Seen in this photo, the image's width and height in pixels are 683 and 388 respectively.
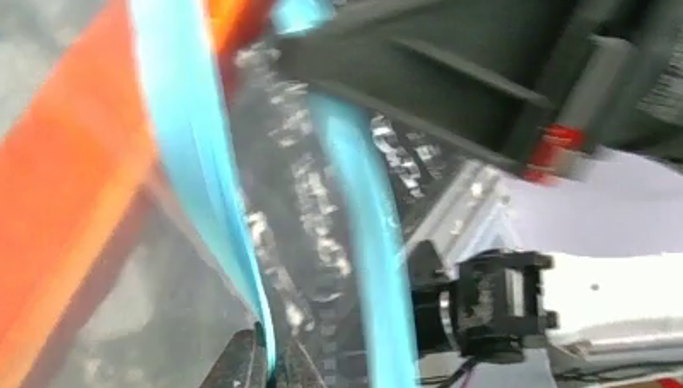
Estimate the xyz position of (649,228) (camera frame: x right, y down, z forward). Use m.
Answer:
(0.338, 0.040, 0.843)

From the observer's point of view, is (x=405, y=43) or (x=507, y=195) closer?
(x=405, y=43)

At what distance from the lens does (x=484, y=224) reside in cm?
86.3

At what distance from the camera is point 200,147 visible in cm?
14.0

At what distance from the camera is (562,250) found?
0.908 metres

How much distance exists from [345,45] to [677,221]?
69.9 centimetres

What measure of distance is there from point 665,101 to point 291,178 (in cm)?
38.3

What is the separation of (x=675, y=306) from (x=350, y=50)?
426 millimetres

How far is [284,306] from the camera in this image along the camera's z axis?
565 millimetres

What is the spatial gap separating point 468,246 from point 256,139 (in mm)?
330

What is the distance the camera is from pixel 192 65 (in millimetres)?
146

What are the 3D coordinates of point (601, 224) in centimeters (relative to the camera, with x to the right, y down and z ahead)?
(29.5, 3.7, 87.0)

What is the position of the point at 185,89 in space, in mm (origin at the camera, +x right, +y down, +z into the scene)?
(-31, -20, 144)

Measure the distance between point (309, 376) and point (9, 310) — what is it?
0.352ft

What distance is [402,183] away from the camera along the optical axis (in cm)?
74.4

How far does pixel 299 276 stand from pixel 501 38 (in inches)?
14.79

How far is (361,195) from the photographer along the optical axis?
24.2cm

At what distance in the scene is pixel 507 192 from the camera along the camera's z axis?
91.4 cm

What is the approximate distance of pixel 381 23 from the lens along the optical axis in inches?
8.92
